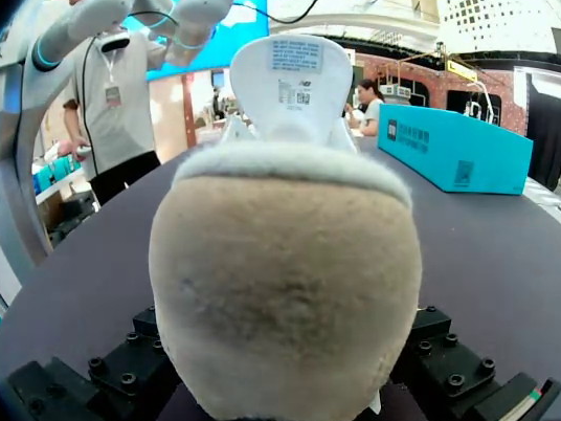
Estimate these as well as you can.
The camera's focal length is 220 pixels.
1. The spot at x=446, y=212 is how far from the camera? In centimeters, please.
I'd say 24 centimeters.
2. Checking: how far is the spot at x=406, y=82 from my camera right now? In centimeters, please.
I'd estimate 484 centimeters.
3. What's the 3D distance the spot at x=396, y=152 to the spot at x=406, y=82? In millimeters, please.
approx 6557 millimeters
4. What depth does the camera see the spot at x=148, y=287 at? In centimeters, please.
About 16 centimeters.
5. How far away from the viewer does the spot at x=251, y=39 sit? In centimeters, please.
Roughly 112 centimeters.
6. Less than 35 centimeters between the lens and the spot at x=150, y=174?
no
